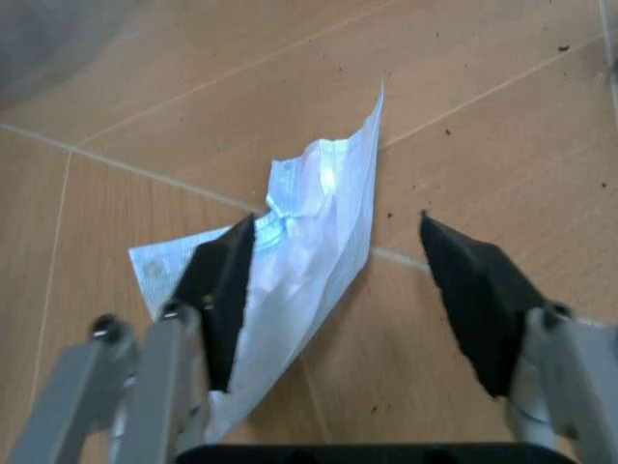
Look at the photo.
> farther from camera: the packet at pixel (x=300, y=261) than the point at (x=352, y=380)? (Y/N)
Y
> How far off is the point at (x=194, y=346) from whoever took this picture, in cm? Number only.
8.1
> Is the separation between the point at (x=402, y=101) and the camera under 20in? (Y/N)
Y
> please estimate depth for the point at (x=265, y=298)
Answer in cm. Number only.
17.9
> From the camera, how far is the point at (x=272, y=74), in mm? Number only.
298
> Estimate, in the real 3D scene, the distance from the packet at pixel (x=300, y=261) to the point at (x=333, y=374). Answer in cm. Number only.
5.3
